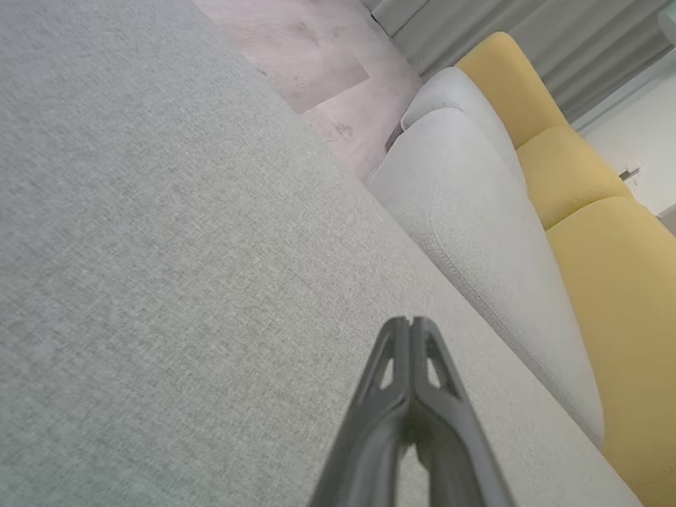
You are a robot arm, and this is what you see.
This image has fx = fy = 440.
So how far away from us is pixel 459,196 in this picture? Measure in millimeters.
756

So how far away from us is pixel 104,20 in this picture? Measure in millimeters.
262

So how far away from us is pixel 25,173 in this picture? Measure in millimeters.
171

So how far away from us is pixel 362,141 in this picture? Measure in millimeters.
1605

So how far away from us is pixel 136,483 in this picture? Measure in millimeters.
134

So how far away from us is pixel 568,10 in this picture? Measure in millimeters.
2961

